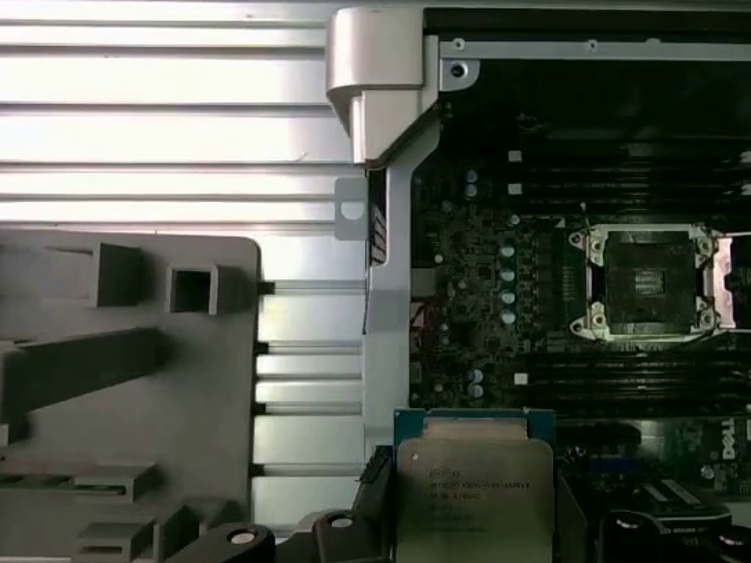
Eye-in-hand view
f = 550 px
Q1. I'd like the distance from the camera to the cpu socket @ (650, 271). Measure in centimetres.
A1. 35.0 centimetres.

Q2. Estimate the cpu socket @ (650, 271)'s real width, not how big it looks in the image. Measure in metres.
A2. 0.078 metres.

